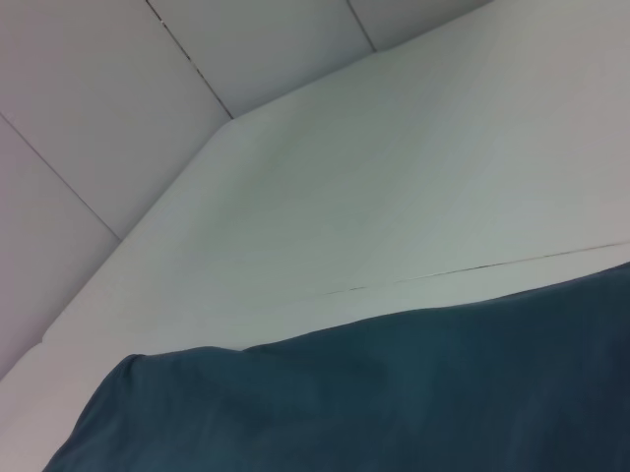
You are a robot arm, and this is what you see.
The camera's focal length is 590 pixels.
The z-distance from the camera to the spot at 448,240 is 495 millimetres.
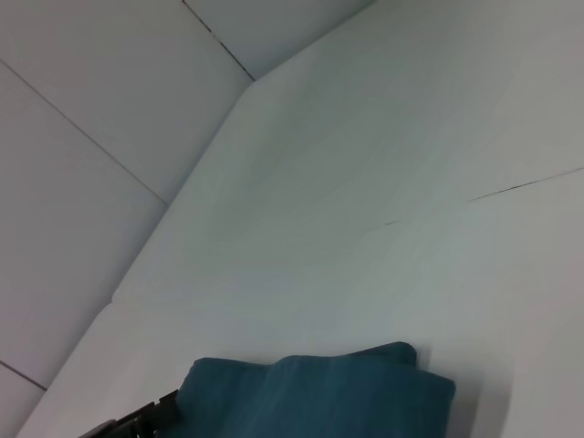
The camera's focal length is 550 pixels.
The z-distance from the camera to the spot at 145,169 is 1059 millimetres.
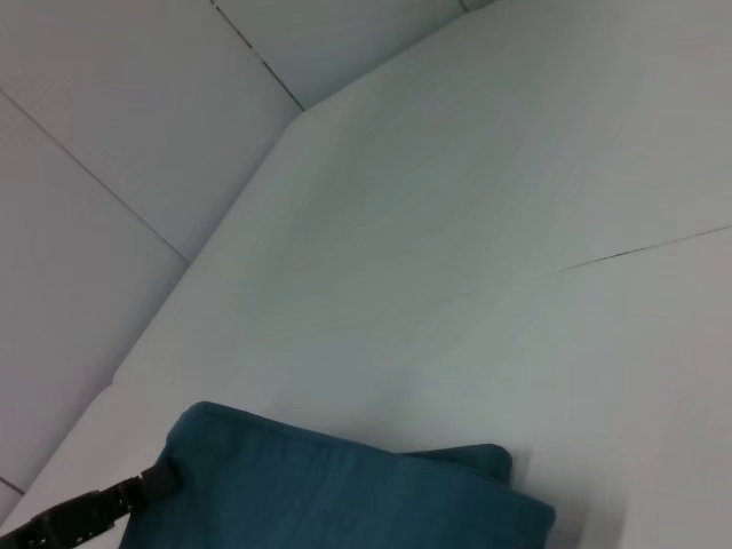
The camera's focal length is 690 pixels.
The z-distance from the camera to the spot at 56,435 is 889 millimetres.
